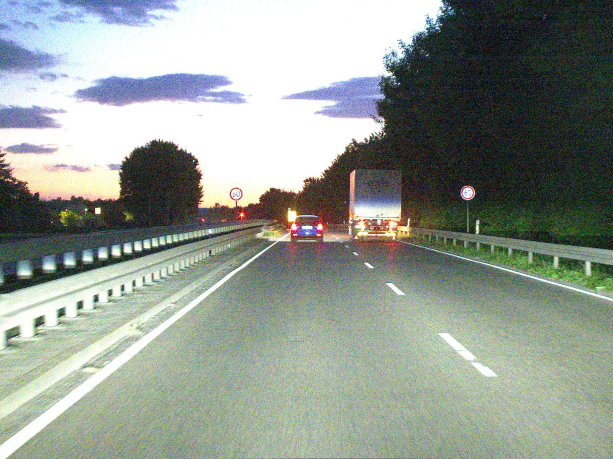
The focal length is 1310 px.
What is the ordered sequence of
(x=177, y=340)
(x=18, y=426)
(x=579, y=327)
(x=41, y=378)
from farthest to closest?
1. (x=579, y=327)
2. (x=177, y=340)
3. (x=41, y=378)
4. (x=18, y=426)

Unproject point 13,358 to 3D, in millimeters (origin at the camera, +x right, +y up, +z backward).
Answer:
(-2778, -1223, -12512)

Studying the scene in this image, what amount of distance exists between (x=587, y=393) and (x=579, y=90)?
81.1ft

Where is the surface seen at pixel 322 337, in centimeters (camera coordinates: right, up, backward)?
(20, -134, -1643)

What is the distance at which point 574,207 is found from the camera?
44.3m

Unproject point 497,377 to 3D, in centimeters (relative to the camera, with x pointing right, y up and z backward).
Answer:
(180, -139, -1238)

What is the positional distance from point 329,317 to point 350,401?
8.82 metres

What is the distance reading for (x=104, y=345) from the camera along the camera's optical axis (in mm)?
14071

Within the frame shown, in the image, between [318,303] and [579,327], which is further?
[318,303]

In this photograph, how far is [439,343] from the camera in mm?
15676

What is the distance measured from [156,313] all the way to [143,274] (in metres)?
1.39

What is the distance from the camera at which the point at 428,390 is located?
11.6 metres

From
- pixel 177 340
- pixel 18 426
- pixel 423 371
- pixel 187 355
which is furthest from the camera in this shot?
pixel 177 340

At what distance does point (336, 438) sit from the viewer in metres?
9.13

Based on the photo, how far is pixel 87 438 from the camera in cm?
897

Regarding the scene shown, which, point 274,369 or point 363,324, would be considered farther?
point 363,324

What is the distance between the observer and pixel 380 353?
14.6 m

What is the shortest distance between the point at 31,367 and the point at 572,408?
4.86 metres

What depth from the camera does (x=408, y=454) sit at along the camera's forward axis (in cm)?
841

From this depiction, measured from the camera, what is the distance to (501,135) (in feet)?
151

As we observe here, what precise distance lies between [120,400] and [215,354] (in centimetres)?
361

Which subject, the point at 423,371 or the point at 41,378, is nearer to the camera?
the point at 41,378

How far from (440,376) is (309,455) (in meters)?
4.15
